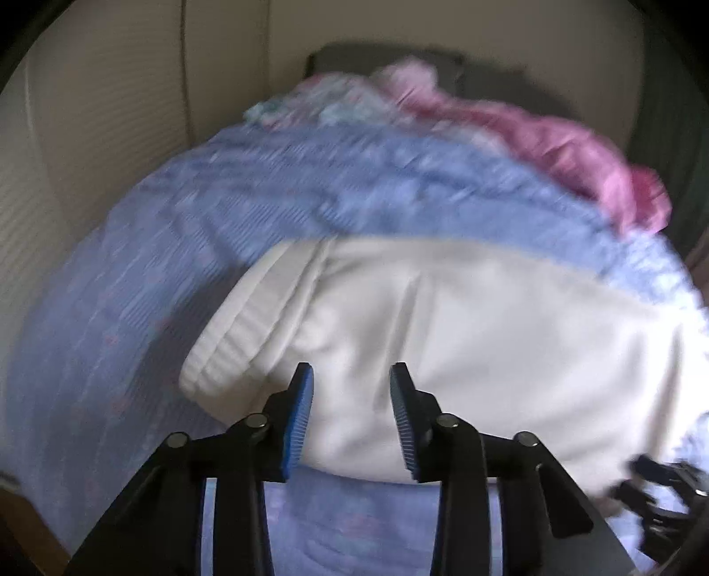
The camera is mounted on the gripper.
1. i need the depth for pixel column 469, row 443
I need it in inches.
Roughly 2.4 in from the viewpoint.
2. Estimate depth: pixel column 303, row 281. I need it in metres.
Depth: 0.168 m.
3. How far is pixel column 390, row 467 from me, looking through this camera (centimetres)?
Roughly 12.1 cm.
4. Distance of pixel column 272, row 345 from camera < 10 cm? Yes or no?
No.
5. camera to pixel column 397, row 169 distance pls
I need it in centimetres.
About 36.9 cm from the camera.
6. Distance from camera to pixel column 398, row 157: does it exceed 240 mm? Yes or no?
Yes.
